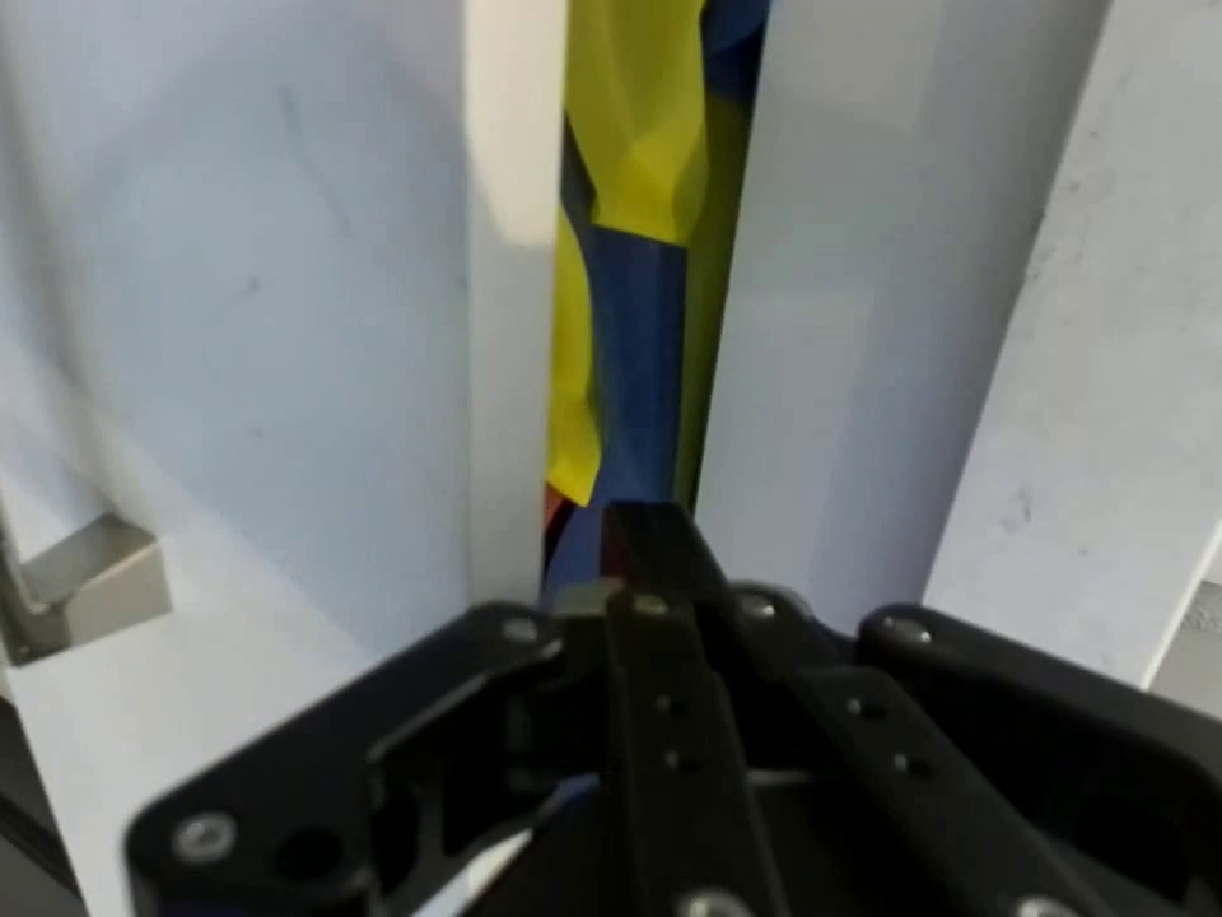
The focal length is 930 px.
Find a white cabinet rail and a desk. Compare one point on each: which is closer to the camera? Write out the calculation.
White cabinet rail: at (849, 319), depth ≈ 19.1 cm
Desk: at (1078, 319), depth ≈ 16.0 cm
Compare the depths: 16.0 < 19.1
Answer: desk
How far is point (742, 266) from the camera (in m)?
0.200
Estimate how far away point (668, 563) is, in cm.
14.1
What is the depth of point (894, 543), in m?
0.204
